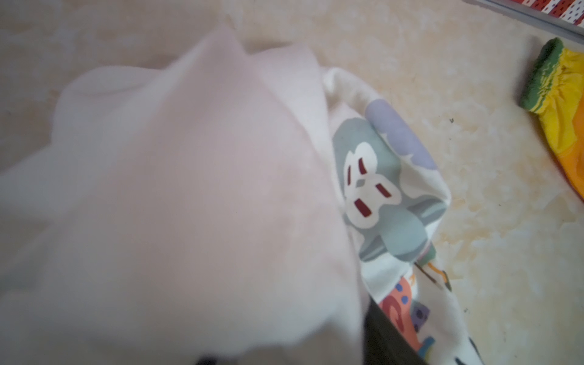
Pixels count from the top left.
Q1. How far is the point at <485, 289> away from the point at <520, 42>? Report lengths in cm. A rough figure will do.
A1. 25 centimeters

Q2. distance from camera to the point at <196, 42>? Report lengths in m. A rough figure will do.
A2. 0.15 meters

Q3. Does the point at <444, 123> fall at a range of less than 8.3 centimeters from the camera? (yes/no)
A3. no

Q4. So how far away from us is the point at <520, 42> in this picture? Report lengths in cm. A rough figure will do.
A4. 23 centimeters

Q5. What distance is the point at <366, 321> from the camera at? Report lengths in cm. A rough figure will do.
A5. 7 centimeters

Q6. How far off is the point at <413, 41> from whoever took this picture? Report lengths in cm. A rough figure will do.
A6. 19 centimeters

